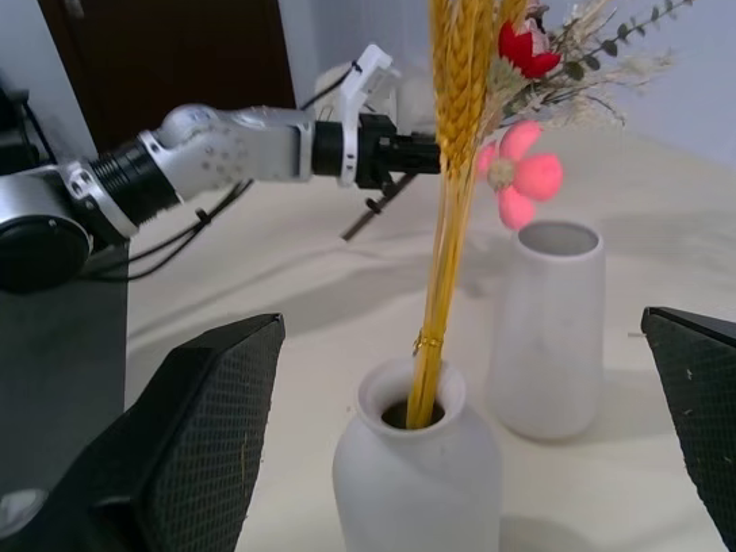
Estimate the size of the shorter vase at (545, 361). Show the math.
True span ≈ 13.9 cm
Edges: (544, 439), (548, 222)
Span in pixels = √((548 − 544)² + (439 − 222)²) = 217 px
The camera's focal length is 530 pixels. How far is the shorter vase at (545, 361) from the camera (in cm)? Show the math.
Depth = focal length × true span / span in pixels = 530 × 13.9 / 217 = 33.9 cm
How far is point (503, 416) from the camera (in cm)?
35.5
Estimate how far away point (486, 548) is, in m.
0.232
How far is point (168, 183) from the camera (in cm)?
38.6
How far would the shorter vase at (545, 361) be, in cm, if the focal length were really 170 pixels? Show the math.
Depth = focal length × true span / span in pixels = 170 × 13.9 / 217 = 10.9 cm
